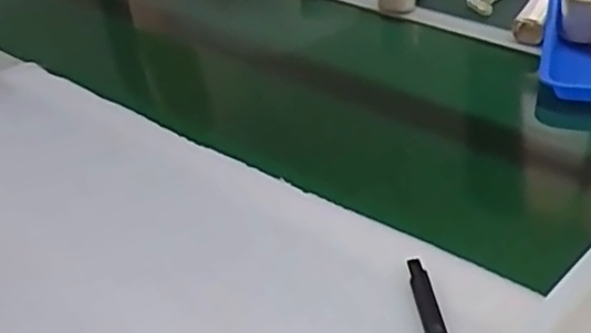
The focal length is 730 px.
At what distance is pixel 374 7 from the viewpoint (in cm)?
108.0

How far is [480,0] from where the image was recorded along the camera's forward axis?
1.013 meters

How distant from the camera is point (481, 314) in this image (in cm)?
49.3

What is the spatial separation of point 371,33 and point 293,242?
0.508 metres

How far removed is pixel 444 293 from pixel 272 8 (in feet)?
2.499

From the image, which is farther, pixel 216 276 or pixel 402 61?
pixel 402 61

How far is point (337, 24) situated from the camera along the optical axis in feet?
3.623

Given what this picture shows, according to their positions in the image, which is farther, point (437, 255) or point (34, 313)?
point (34, 313)

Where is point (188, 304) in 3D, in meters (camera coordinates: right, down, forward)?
(-0.087, 0.116, 0.627)

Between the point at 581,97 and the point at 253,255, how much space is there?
0.421 meters

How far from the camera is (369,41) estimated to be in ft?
3.527

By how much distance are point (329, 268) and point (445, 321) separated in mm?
150

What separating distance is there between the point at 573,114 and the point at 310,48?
44.7cm

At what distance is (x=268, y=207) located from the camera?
671mm

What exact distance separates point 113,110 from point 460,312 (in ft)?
1.566

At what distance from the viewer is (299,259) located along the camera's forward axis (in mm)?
633

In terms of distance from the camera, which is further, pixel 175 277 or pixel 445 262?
pixel 175 277

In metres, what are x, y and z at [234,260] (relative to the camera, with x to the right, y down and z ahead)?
(-0.053, 0.084, 0.659)

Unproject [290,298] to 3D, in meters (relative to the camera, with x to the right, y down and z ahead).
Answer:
(-0.003, 0.111, 0.617)

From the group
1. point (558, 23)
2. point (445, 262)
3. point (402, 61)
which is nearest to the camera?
point (445, 262)

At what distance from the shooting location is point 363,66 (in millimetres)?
1098

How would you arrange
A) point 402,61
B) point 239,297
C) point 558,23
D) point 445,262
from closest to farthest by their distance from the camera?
point 445,262, point 239,297, point 558,23, point 402,61

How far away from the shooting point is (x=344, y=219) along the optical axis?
2.039ft
